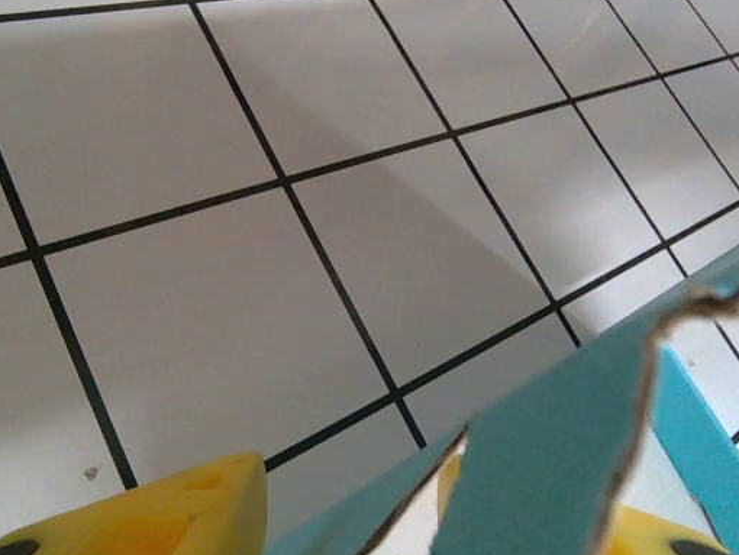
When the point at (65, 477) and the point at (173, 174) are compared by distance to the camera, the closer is the point at (65, 477).
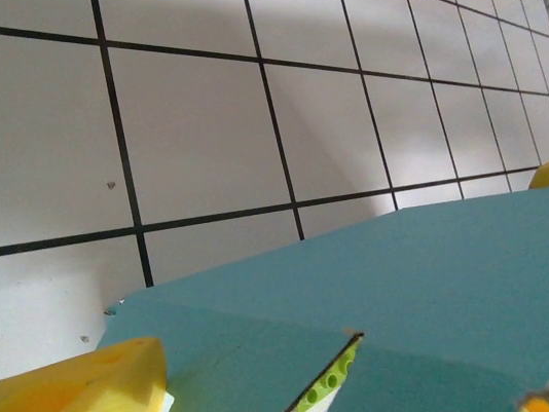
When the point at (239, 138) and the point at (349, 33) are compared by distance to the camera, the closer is the point at (239, 138).
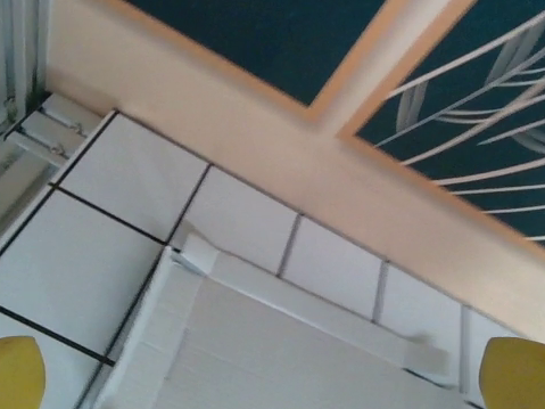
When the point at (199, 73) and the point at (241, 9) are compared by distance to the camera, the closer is the point at (241, 9).
